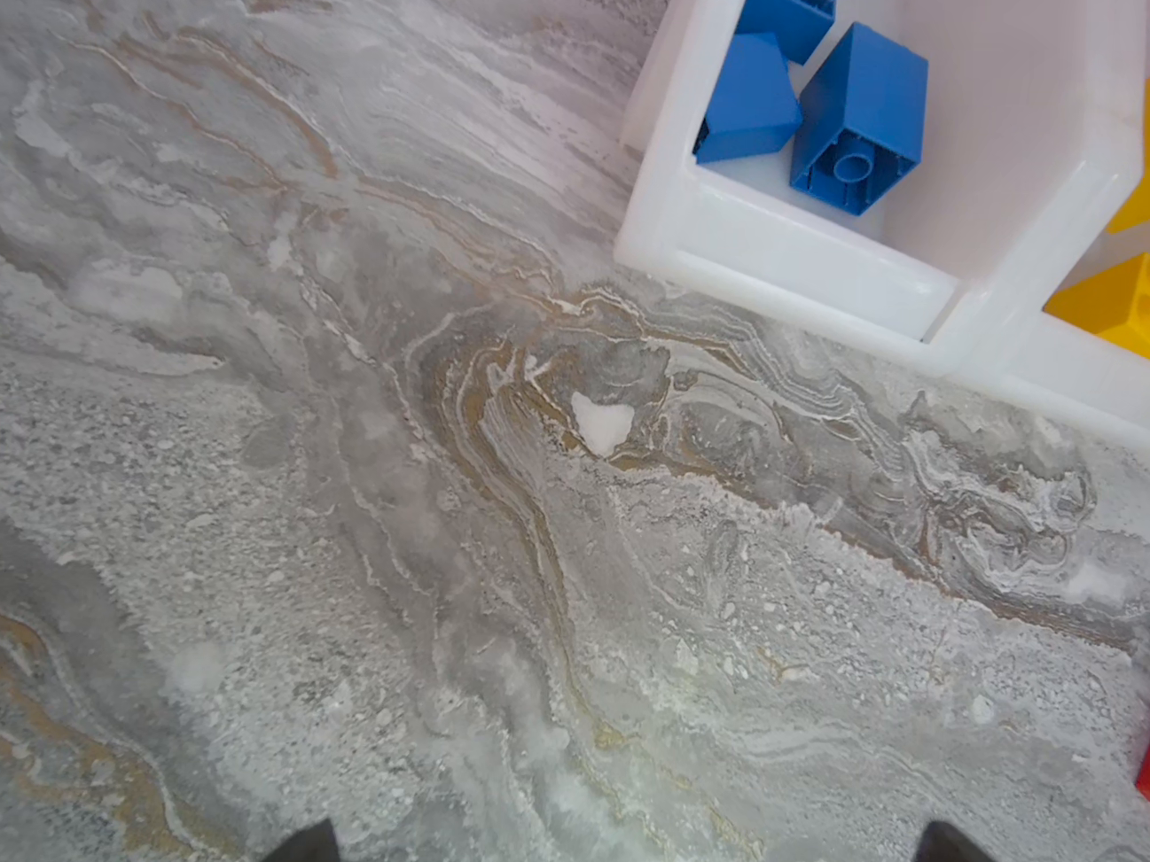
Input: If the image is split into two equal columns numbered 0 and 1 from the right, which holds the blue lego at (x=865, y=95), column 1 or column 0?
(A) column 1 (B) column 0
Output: B
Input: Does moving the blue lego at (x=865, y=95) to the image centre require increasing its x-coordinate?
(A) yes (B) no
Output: B
